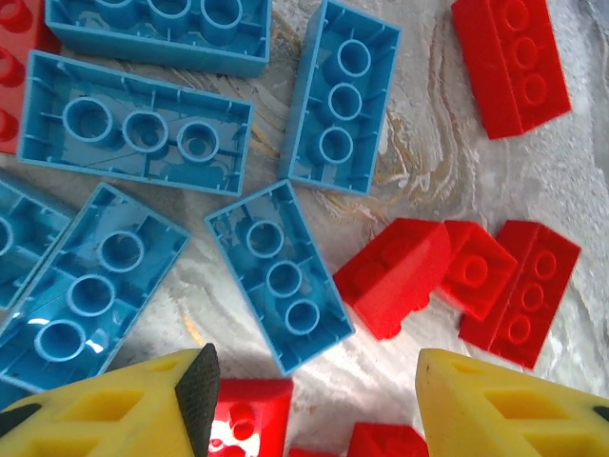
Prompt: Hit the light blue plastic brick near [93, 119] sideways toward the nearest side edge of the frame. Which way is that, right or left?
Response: Left.

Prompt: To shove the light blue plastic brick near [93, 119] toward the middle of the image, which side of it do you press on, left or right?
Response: Left.

